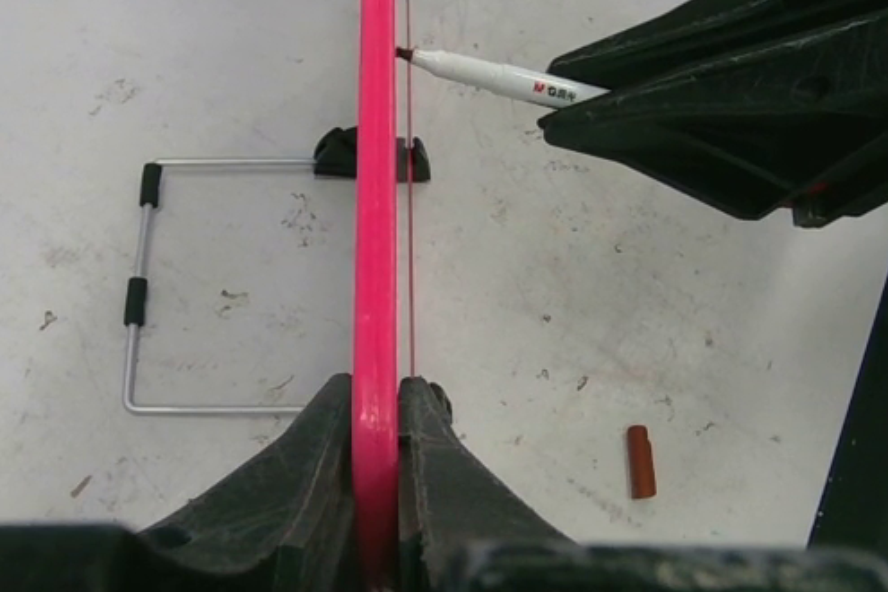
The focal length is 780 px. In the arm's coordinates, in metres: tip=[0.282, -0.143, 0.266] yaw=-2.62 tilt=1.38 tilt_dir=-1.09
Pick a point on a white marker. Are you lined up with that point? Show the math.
White marker: at (515, 83)
Where the gripper would land if it went straight down: (286, 583)
Error right in the image ≈ 0.043 m
Error up in the image ≈ 0.116 m
Image right, in the arm's axes = (cos(yaw), sin(yaw)) = (cos(-2.62), sin(-2.62)) = (-0.867, -0.498)
Image up, in the arm's axes = (-sin(yaw), cos(yaw)) = (0.498, -0.867)
Move = error right * image right + error up * image up = 0.043 * (-0.867, -0.498) + 0.116 * (0.498, -0.867) = (0.020, -0.122) m
New position = tip + move = (0.282, -0.143) + (0.020, -0.122) = (0.302, -0.265) m
Length of the move = sqrt(0.020^2 + (-0.122)^2) = 0.124 m
Lined up (within 0.02 m)? 0.124 >= 0.02, so no
